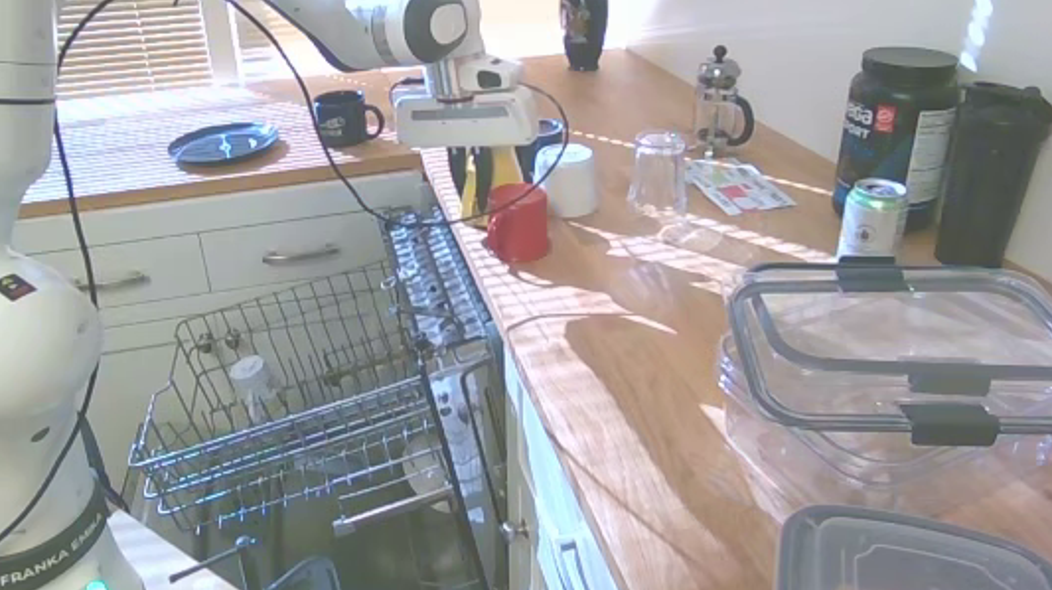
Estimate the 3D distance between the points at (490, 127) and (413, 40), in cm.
18.4
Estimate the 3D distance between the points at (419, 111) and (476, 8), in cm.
16.1
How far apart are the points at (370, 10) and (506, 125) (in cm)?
23.0
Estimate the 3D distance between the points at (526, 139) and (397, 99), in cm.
18.8
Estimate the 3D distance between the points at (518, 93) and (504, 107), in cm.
2.8
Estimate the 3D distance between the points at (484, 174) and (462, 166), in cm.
3.2
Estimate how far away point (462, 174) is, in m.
1.058
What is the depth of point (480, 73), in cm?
96.5
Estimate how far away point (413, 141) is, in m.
1.063
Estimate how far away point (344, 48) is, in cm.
92.7
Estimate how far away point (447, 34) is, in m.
0.902
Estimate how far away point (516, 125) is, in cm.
98.7
